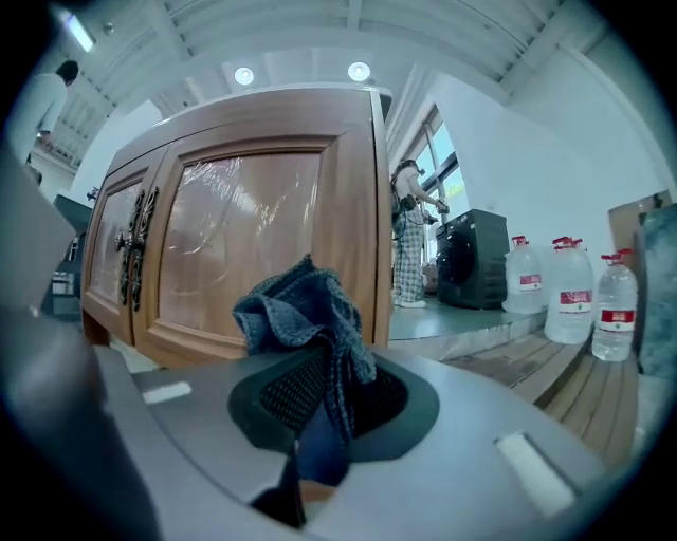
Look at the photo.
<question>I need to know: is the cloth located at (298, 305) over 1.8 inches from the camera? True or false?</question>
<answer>true</answer>
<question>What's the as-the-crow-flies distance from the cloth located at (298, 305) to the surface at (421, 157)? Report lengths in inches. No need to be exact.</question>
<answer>208 inches or so.</answer>
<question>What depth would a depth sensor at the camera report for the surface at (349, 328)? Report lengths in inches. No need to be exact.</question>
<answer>Estimated at 3 inches.</answer>
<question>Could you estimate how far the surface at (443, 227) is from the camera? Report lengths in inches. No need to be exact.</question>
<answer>Close to 58 inches.</answer>
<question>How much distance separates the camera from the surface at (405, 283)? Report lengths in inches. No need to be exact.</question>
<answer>Approximately 53 inches.</answer>
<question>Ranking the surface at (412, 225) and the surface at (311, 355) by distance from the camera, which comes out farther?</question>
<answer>Farther: the surface at (412, 225)</answer>
